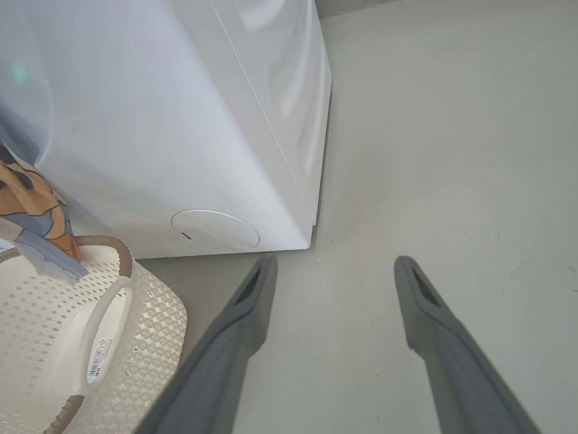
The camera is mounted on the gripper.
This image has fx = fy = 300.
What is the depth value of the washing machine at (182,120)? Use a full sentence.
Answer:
From the lens, the washing machine at (182,120) is about 23.7 cm away.
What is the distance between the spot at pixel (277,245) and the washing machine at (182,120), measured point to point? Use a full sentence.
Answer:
In the real scene, the spot at pixel (277,245) and the washing machine at (182,120) are separated by 20.3 cm, point to point.
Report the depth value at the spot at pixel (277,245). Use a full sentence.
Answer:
The z-distance from the camera to the spot at pixel (277,245) is 39.4 cm.
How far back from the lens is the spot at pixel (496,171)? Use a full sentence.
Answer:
The camera is separated from the spot at pixel (496,171) by 36.6 cm.
